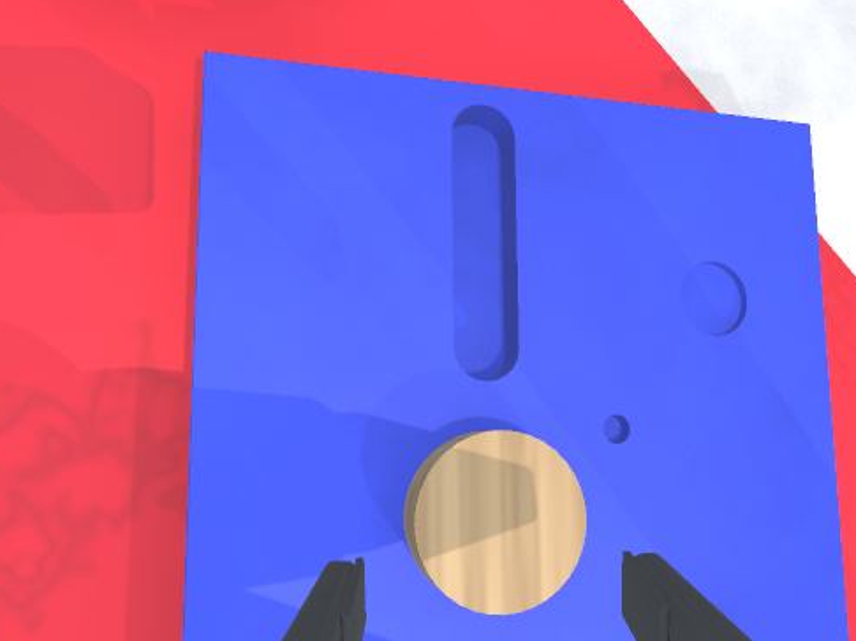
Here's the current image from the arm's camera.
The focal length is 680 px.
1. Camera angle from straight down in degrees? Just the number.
16
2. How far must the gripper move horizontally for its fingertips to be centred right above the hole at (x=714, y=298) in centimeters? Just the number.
11.8
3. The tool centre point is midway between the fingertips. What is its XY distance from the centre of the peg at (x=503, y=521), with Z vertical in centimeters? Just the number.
1.8
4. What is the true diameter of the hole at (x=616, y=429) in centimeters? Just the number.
0.9
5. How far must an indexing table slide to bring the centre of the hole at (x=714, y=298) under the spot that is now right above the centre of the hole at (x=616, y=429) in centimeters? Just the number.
5.4
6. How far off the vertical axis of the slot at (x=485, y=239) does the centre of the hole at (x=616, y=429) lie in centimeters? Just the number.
6.8
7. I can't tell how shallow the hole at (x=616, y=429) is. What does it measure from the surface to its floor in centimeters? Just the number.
0.5
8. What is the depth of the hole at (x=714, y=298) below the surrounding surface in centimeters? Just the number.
0.3
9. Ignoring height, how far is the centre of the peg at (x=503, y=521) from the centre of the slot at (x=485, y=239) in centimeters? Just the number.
7.9
